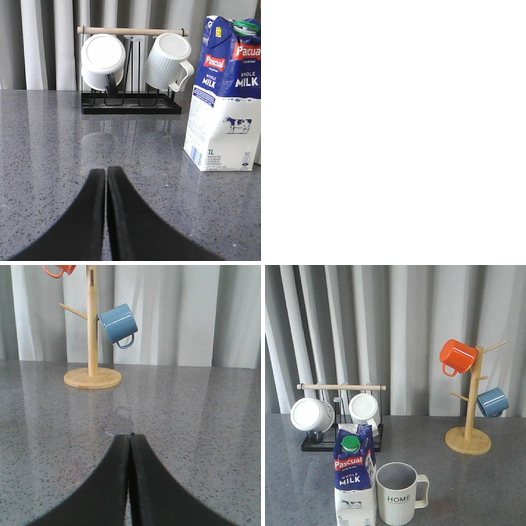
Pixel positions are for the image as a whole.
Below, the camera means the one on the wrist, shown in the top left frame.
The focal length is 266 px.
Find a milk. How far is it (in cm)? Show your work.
Position in the image: (228, 98)
Endpoints: (217, 171), (243, 19)
Size in the image = √((243 − 217)² + (171 − 19)²) = 154 px
Actual size ≈ 19.4 cm
Distance from the camera = focal length × actual size ÷ size in the image = 266 × 19.4 ÷ 154 = 33.5 cm
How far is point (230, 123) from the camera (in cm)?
34.1
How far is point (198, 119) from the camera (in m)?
0.379
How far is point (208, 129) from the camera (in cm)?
35.2
